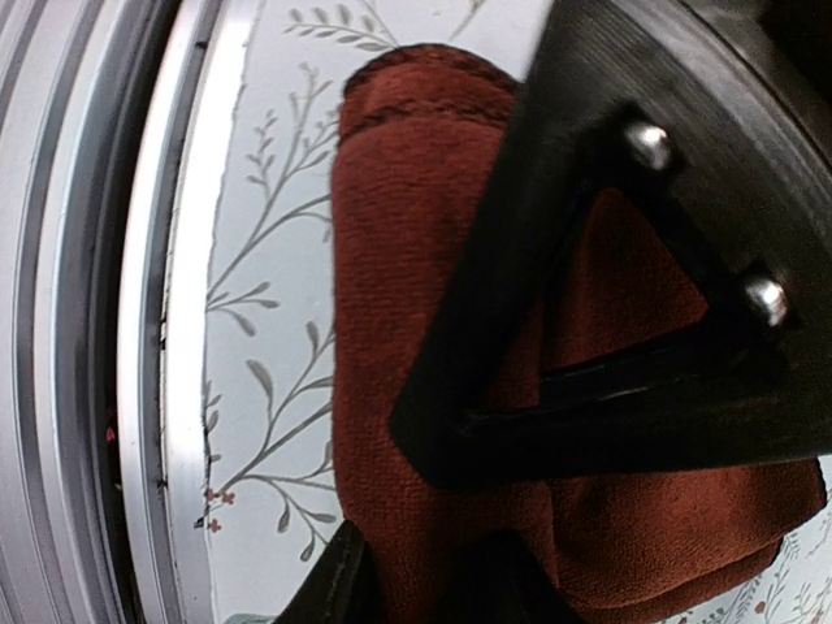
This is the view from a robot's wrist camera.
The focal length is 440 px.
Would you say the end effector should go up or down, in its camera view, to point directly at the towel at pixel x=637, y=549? down
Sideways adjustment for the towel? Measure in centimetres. right: 6.3 centimetres
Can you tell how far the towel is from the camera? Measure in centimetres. about 10.6 centimetres
